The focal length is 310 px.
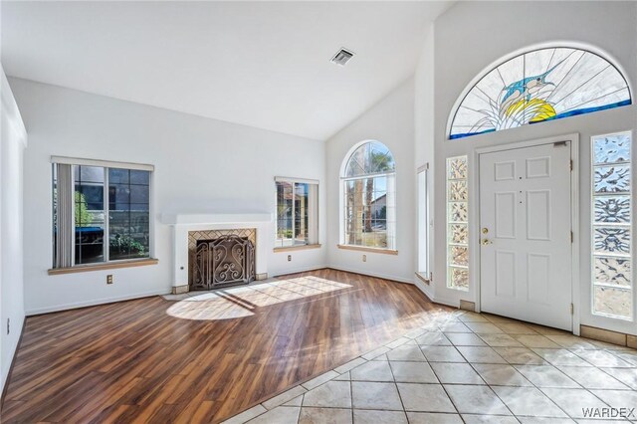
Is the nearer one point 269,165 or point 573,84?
point 573,84

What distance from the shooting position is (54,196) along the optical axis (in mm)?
3891

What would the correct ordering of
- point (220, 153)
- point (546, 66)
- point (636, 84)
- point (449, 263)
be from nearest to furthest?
point (636, 84) < point (546, 66) < point (449, 263) < point (220, 153)

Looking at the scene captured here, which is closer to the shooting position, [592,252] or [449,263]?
[592,252]

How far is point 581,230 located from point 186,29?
4.66 metres

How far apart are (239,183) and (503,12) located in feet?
14.7

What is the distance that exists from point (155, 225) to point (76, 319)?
1.54 metres

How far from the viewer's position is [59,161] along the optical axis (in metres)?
3.87

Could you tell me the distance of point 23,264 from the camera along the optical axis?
363 centimetres

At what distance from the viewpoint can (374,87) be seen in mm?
5316

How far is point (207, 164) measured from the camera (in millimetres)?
5164

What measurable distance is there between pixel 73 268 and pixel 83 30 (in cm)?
282

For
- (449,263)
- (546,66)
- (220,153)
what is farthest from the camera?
(220,153)

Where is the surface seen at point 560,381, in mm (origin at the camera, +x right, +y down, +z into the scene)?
(1780, 1247, 2252)

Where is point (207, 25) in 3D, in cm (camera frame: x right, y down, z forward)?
(-123, -207, 340)

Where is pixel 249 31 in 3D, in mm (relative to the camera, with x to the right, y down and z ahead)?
(-813, -2122, 3602)

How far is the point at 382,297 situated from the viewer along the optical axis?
14.9ft

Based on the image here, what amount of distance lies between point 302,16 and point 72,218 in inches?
152

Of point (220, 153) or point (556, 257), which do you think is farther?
point (220, 153)

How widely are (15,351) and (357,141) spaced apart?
5.65m

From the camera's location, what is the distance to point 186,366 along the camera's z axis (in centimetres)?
254

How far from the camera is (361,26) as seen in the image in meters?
3.88

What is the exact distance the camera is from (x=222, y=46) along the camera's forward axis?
147 inches
